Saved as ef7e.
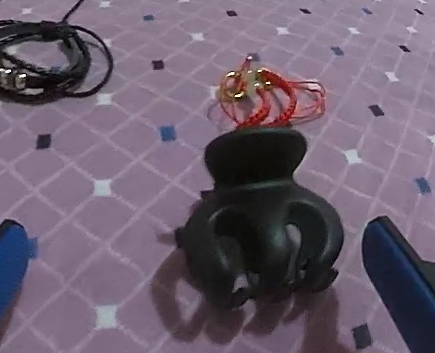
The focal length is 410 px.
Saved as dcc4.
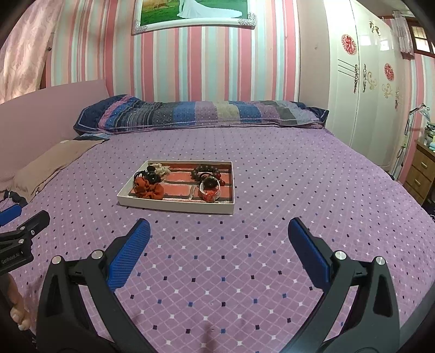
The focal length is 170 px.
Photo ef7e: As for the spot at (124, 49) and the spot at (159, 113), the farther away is the spot at (124, 49).
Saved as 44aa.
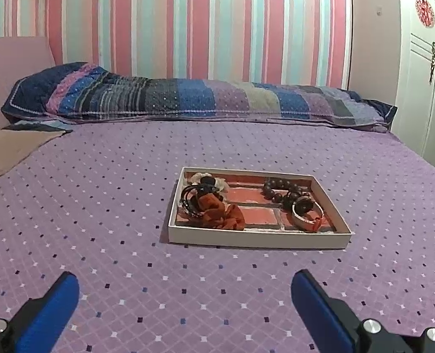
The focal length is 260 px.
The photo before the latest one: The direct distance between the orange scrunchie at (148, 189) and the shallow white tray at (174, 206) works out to 10.3 centimeters.
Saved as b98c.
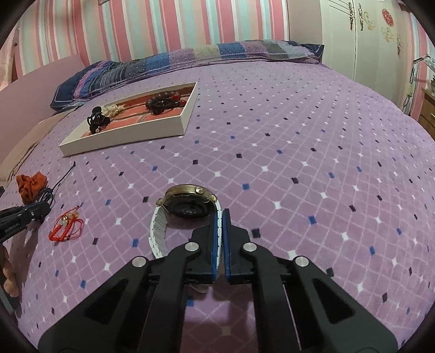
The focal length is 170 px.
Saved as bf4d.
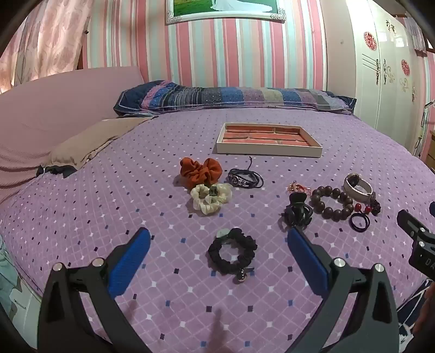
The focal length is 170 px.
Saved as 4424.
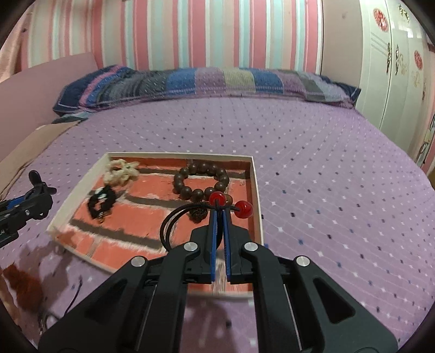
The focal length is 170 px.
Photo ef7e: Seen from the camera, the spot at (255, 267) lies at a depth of 11.1 centimeters.
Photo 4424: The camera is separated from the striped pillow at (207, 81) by 81.5 centimeters.
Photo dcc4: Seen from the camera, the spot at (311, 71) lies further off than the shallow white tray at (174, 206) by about 88.1 centimeters.
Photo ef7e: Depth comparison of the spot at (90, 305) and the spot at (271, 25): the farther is the spot at (271, 25).
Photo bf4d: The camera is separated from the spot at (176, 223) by 27.0 centimeters.
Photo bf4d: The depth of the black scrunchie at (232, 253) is 22.2 centimeters.
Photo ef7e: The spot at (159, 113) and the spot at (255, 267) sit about 9.6 centimeters from each other.
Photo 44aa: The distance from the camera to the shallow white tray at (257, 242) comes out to 42.3 centimeters.
